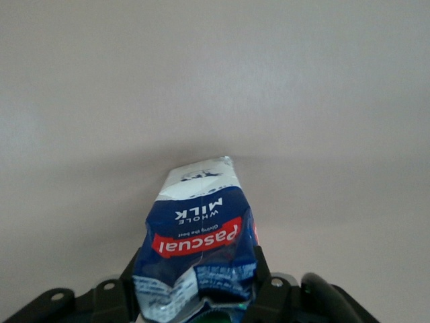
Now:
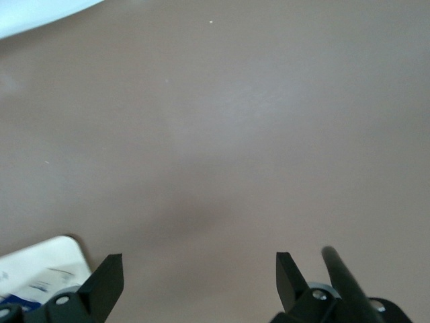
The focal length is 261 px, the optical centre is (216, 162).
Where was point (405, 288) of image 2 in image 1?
out of view
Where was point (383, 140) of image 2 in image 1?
[415, 157]
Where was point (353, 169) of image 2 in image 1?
[351, 201]
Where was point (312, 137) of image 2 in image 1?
[289, 131]
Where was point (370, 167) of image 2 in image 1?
[382, 201]
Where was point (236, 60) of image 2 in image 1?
out of view
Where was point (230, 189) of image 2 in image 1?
[123, 202]
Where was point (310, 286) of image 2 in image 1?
on the gripper
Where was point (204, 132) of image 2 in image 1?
[85, 87]
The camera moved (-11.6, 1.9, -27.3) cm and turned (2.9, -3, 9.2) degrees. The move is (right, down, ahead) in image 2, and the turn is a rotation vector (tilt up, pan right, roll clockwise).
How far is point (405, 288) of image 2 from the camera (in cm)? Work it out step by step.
Match in image 1: out of view, so can't triangulate
Depth by eye ≈ 61.6 cm
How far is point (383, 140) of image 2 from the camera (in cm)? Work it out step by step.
Match in image 1: (415, 157)
Lens distortion: small
Corrected for the turn = (415, 157) rotated by (-2.9, 3, -9.2) degrees = (434, 136)
Disparity in x = 434 − 383 = 51 px
Pixels from centre = 434 − 216 = 218 px
Depth = (focal length × move right − pixels from centre × move ahead) / disparity = (261 × (-11.6) − 218 × (-27.3)) / 51 = (-3027.6 − (-5951.4)) / 51 = 2923.8 / 51 = 57.3 cm
